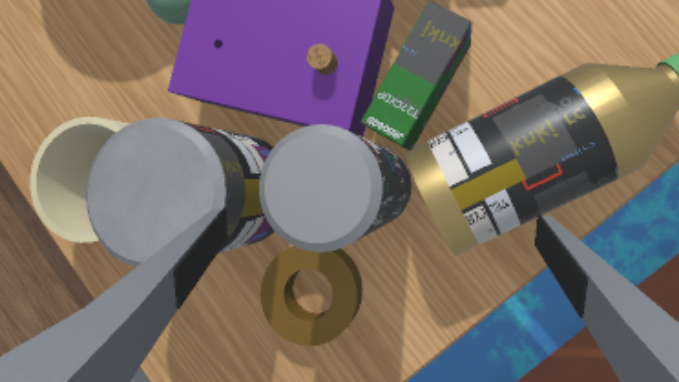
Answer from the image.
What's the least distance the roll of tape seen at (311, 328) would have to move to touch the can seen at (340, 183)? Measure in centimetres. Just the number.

2.0

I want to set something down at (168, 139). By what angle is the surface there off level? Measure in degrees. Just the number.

1

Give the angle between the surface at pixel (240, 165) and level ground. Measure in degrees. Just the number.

90

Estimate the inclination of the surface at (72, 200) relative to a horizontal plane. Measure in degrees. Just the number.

89

